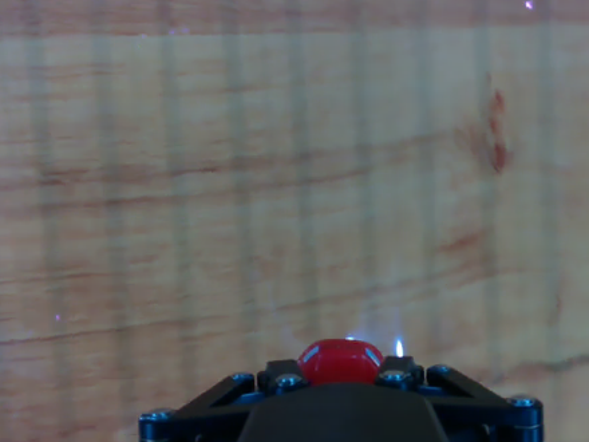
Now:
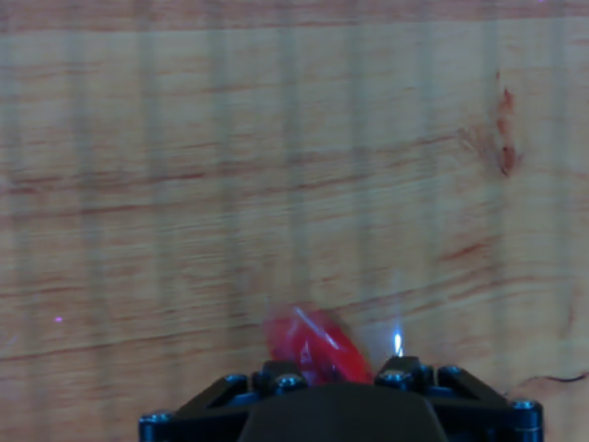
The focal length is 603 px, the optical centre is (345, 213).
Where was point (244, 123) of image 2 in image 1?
[256, 122]
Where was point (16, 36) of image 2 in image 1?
[48, 40]
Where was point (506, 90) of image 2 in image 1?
[497, 92]
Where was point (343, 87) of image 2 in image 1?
[348, 89]
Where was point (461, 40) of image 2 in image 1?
[456, 47]
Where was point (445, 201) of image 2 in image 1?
[441, 195]
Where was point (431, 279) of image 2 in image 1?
[428, 267]
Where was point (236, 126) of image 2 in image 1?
[249, 124]
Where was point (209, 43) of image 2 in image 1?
[225, 48]
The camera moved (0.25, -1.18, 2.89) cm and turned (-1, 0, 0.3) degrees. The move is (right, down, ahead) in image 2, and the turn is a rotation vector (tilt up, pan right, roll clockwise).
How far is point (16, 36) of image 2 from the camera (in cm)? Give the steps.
Match in image 1: (48, 40)
Lens distortion: small
With the camera's turn undone = (48, 40) rotated by (1, 0, -0.3) degrees = (46, 30)
Disparity in x = 46 − 16 = 30 px
Pixels from centre = 46 − 345 = -299 px
Depth = (focal length × move right − pixels from centre × move ahead) ÷ disparity = (603 × 0.25 − (-299) × 2.89) ÷ 30 = (150.75 − (-864.11)) ÷ 30 = 1014.86 ÷ 30 = 33.8 cm
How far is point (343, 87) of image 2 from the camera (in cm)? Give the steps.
Match in image 1: (348, 89)
Lens distortion: small
With the camera's turn undone = (348, 89) rotated by (1, 0, -0.3) degrees = (347, 78)
Disparity in y = 78 − 87 = -9 px, too small to triangulate
Estimated depth ≈ 36.1 cm
